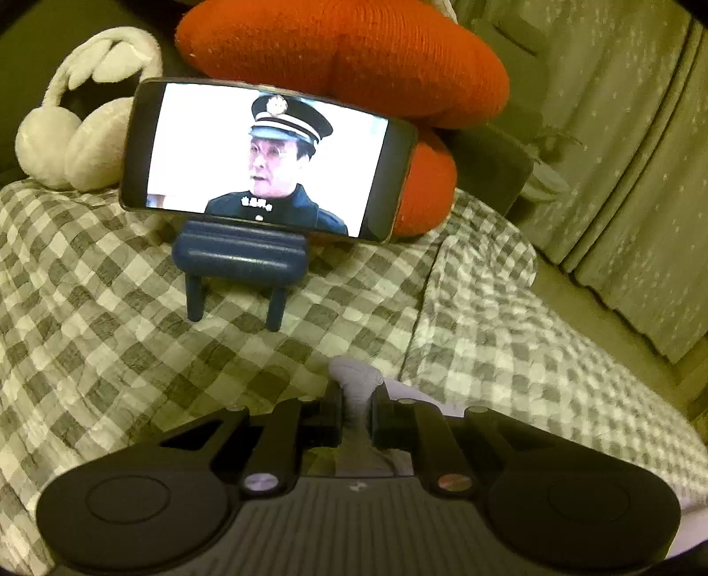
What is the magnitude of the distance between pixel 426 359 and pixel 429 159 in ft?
0.670

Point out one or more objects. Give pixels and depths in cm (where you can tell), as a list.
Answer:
- blue stand (239, 262): 16.1 cm
- orange cushion (345, 58): 18.7 cm
- checked bedspread (132, 354): 15.7 cm
- lavender garment (354, 377)
- phone (265, 160): 16.1 cm

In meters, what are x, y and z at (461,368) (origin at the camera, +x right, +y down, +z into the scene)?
(0.071, 0.042, 0.213)

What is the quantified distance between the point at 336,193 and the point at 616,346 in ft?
6.004

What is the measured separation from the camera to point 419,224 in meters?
0.300

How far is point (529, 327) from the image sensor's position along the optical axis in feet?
0.921

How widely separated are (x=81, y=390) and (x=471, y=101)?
36.0 cm

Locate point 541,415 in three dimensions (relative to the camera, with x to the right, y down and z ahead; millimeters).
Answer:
(133, 79, 202)

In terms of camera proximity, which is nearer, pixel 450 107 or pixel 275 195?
pixel 275 195

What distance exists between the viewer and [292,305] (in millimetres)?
218

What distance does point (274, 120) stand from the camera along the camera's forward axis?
152mm

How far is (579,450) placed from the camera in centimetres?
6.1

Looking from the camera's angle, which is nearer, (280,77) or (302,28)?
(302,28)

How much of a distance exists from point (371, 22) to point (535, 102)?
1540 mm

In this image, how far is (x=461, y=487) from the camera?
0.185 ft

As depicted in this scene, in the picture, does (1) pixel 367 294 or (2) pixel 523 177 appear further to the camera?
(2) pixel 523 177

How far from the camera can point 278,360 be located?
0.190 metres

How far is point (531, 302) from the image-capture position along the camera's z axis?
332 mm
